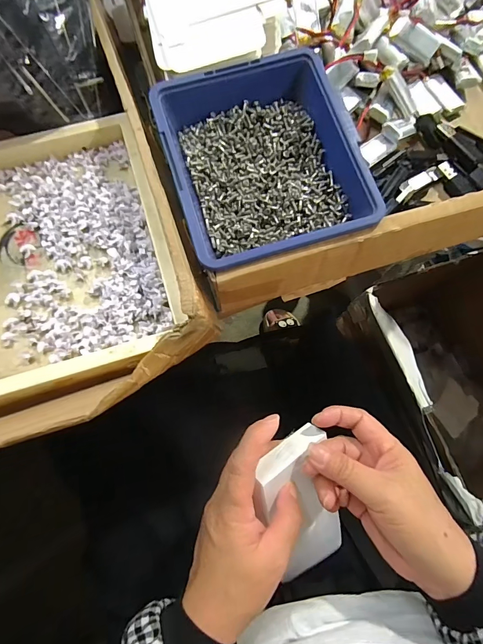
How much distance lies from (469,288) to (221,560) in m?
0.769

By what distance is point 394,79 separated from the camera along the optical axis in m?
0.279

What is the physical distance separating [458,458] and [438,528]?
2.061 feet

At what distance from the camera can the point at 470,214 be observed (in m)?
0.232

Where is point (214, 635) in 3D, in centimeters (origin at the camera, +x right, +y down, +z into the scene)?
(-1.7, 19.9, 22.5)

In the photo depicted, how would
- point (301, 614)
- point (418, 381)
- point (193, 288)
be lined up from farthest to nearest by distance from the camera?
point (418, 381) → point (301, 614) → point (193, 288)

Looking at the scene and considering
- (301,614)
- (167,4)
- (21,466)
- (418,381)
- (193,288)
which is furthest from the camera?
(21,466)

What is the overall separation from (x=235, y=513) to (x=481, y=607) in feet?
0.531

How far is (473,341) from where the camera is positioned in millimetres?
794

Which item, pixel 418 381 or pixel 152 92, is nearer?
pixel 152 92

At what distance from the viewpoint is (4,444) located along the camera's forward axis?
0.207 meters

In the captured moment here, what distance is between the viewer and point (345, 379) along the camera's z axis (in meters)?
0.903

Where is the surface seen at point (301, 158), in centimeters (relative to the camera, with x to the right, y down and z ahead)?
(4.5, -12.2, 25.8)

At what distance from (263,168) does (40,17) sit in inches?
6.92

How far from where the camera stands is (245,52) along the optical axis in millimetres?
243

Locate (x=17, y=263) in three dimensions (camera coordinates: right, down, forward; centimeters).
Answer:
(-16.9, -4.4, 26.2)

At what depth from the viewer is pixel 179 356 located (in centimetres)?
23.2

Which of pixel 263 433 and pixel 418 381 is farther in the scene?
pixel 418 381

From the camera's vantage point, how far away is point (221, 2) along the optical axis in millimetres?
244

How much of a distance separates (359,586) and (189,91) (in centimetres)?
42.2

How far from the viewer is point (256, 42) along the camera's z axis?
0.241 m

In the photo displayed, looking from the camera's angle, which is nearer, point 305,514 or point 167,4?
point 167,4

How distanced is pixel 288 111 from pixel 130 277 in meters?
0.171
